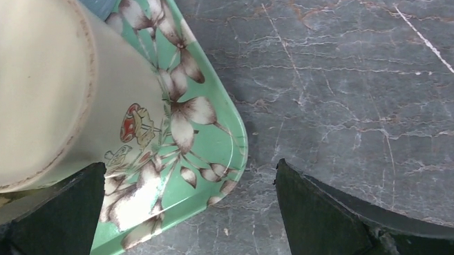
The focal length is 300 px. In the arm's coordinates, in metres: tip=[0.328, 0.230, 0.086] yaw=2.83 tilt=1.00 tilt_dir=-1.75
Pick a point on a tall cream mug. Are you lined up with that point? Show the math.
Tall cream mug: pixel (5, 79)
Spot straight below the gripper: (210, 167)
Gap right in the picture ≈ -0.078 m
Gap up in the picture ≈ 0.040 m
Picture right, in the arm's axes = (cos(yaw), sin(yaw)) = (cos(2.83), sin(2.83)) = (-0.952, 0.307)
Picture up, in the arm's axes = (-sin(yaw), cos(yaw)) = (-0.307, -0.952)
Move = gap right × picture right + gap up × picture up = -0.078 × (-0.952, 0.307) + 0.040 × (-0.307, -0.952) = (0.062, -0.062) m
New position = tip + move = (0.328, 0.230) + (0.062, -0.062) = (0.390, 0.168) m
Distance to move = √(0.062² + (-0.062)²) = 0.088 m
Lined up (within 0.02 m)? 0.088 ≥ 0.02, so no
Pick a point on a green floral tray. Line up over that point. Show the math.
Green floral tray: pixel (205, 141)
Spot straight below the gripper: (210, 167)
Gap right in the picture ≈ -0.004 m
Gap up in the picture ≈ 0.020 m
Picture right, in the arm's axes = (cos(yaw), sin(yaw)) = (cos(2.83), sin(2.83)) = (-0.952, 0.307)
Picture up, in the arm's axes = (-sin(yaw), cos(yaw)) = (-0.307, -0.952)
Move = gap right × picture right + gap up × picture up = -0.004 × (-0.952, 0.307) + 0.020 × (-0.307, -0.952) = (-0.002, -0.020) m
New position = tip + move = (0.328, 0.230) + (-0.002, -0.020) = (0.326, 0.210) m
Distance to move = √((-0.002)² + (-0.020)²) = 0.02010 m
Lined up to begin with (within 0.02 m)? 0.02010 ≥ 0.02, so no
